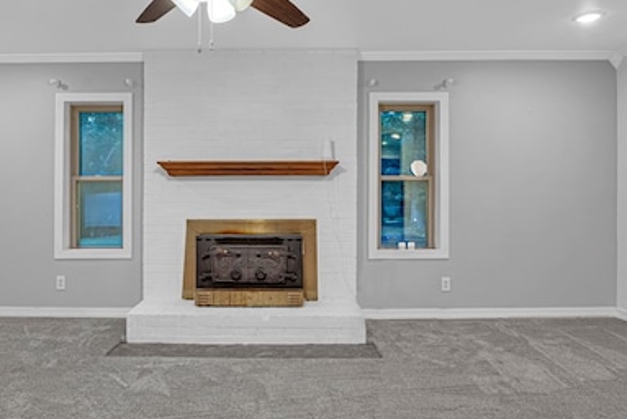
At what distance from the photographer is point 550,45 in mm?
4121

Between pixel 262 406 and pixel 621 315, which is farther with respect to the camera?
pixel 621 315

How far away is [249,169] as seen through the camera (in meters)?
3.88

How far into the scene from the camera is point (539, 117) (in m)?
4.43

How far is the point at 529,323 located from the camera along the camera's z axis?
4305 mm

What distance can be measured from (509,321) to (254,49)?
3306mm

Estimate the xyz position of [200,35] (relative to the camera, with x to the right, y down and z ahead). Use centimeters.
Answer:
(-91, -139, 358)

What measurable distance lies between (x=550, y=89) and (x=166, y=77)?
11.5 ft

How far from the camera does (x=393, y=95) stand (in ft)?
14.3

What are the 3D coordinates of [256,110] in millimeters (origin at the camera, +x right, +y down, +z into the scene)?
(-519, -881, 4045)

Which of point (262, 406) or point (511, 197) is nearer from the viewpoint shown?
point (262, 406)

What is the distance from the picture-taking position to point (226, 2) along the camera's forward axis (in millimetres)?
1909

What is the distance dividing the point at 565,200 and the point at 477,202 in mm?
798

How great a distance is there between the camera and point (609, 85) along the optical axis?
446 cm

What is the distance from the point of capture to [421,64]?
4.36m

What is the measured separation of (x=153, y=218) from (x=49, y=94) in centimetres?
157

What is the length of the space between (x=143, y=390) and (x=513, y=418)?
2.02 meters

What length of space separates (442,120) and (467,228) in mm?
1023

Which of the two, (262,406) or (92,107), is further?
(92,107)

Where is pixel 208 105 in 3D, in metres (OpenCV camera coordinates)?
(-0.94, -0.93, 4.02)

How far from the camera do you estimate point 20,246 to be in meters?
4.14
